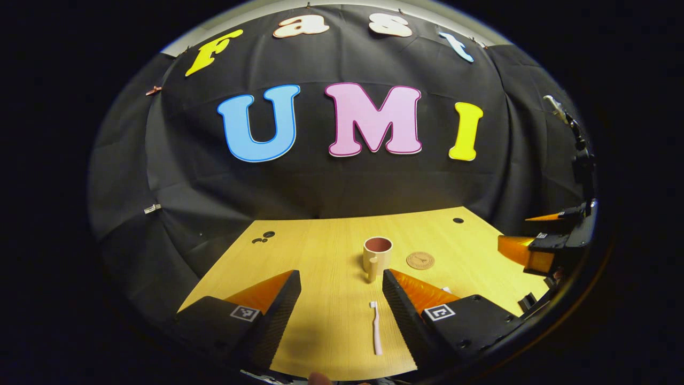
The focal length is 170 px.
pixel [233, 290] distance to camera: 33.9 cm
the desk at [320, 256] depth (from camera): 51.5 cm
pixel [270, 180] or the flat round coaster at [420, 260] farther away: pixel [270, 180]
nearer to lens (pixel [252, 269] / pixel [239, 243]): pixel [252, 269]
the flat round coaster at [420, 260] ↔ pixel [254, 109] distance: 80.5 cm
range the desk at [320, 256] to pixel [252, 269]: 23.0 cm
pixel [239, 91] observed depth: 43.8 cm
